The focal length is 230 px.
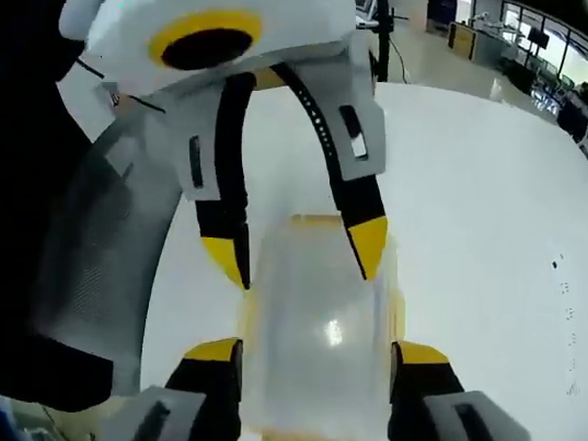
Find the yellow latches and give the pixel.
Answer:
(303, 440)

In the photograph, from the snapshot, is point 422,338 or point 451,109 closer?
point 422,338

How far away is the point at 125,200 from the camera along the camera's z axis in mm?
291

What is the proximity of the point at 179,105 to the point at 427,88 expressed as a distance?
0.610 meters

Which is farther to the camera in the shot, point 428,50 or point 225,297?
point 428,50

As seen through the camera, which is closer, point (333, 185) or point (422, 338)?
point (333, 185)

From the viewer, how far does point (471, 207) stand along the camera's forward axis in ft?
0.819

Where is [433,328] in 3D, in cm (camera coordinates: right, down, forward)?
(13.9, 11.0, 18.4)

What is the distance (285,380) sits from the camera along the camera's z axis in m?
0.184

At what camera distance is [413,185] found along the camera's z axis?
28.4cm

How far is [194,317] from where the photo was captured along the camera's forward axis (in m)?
0.231

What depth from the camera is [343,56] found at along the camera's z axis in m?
0.074

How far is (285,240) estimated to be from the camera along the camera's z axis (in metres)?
0.269

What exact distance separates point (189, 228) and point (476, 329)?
0.384 m

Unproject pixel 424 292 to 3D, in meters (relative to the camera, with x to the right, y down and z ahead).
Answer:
(0.136, 0.076, 0.206)

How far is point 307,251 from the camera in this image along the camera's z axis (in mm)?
257

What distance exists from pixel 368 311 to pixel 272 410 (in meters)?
0.142

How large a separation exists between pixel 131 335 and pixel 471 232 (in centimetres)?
46.2
